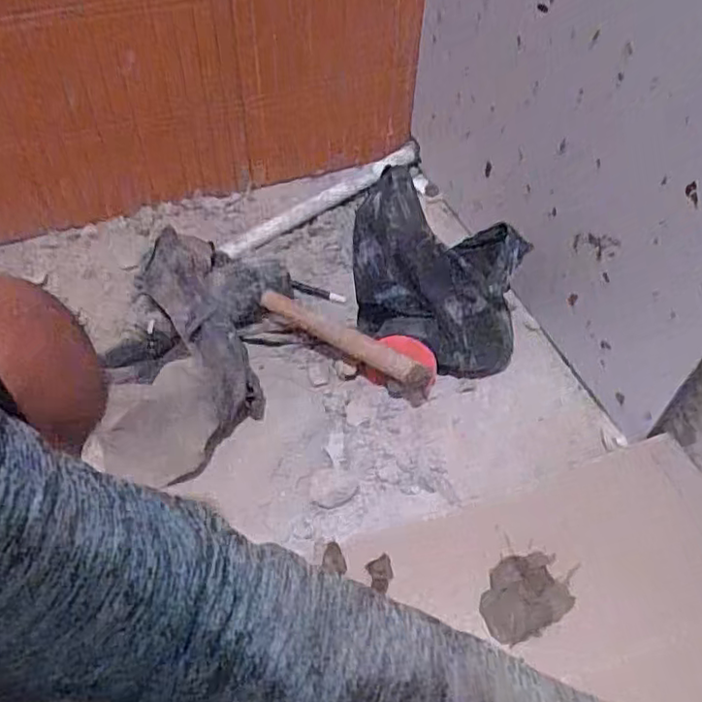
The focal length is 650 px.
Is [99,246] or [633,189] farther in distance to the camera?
[99,246]

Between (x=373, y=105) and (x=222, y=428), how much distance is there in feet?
1.92

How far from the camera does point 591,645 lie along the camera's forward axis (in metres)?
0.57

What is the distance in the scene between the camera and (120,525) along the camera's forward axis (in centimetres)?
25.3

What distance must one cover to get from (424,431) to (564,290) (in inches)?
9.13

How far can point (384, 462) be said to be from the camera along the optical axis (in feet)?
2.28

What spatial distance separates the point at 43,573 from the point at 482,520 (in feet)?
1.61

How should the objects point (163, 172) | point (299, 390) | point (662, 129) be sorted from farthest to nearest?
point (163, 172) > point (299, 390) > point (662, 129)

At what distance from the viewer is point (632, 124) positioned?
615 millimetres

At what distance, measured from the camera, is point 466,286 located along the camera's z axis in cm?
70.7

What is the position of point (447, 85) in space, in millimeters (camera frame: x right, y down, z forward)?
(126, -350, 889)

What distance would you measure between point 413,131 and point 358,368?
1.399 feet

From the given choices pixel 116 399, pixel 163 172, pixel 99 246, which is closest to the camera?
pixel 116 399

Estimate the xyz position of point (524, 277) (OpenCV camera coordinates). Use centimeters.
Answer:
(21.0, -8.8, 81.6)

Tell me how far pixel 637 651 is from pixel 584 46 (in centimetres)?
55.1

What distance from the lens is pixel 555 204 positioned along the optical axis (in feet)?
2.46

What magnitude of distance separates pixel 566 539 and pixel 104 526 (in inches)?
19.26

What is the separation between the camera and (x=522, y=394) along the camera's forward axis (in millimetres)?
789

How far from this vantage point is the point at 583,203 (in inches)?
27.85

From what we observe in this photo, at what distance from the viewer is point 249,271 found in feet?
2.58

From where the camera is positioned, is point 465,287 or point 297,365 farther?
point 297,365

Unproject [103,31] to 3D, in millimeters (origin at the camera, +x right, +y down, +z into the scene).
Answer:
(-283, -364, 742)
